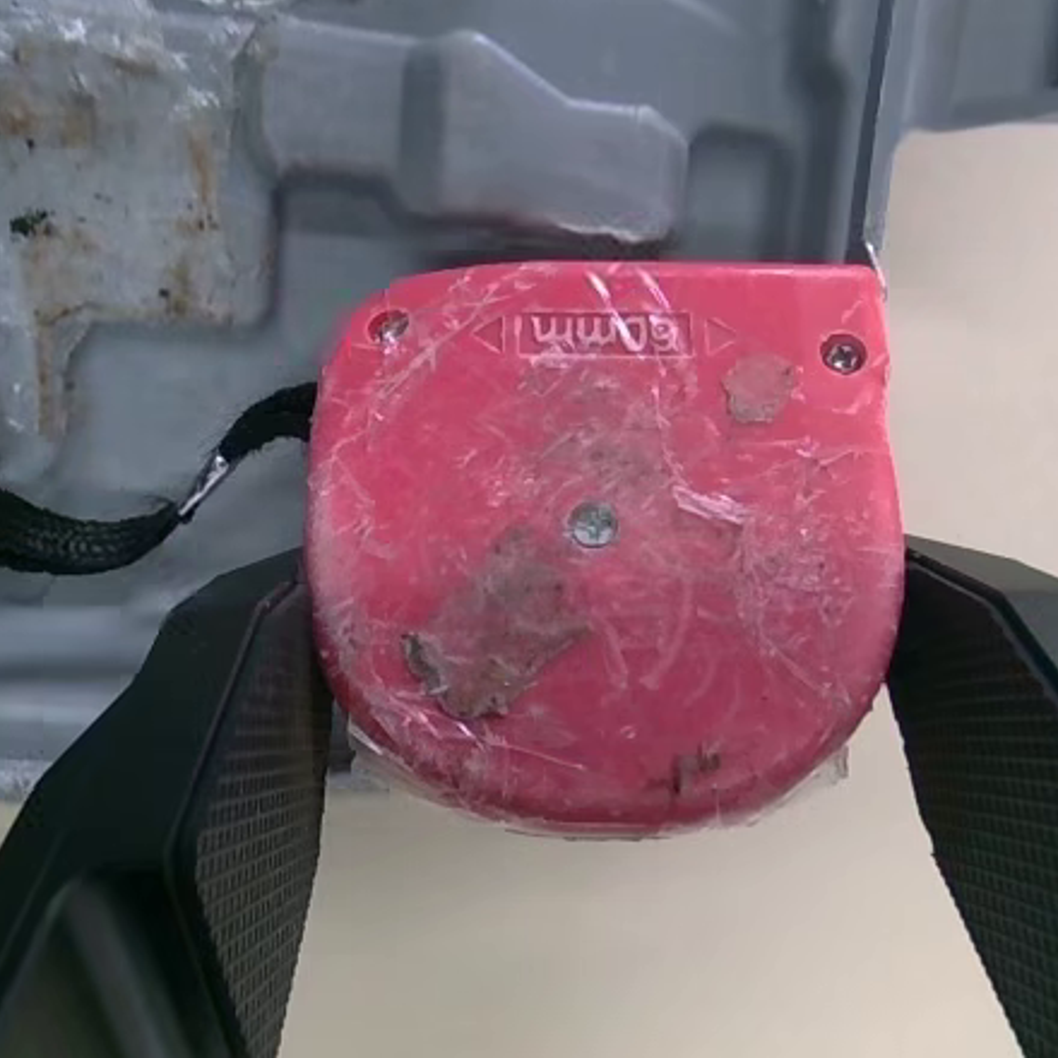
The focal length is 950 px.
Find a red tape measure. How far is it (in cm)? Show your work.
Pixel: (602, 566)
Endpoints: (306, 548), (902, 548)
Size in pixels = 902 - 306 = 596 px
Actual size ≈ 5.6 cm
Depth = focal length * actual size / size in pixels = 950 * 5.6 / 596 = 8.9 cm
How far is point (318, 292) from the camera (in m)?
0.111
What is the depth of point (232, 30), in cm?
10.1
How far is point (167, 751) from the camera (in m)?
0.063
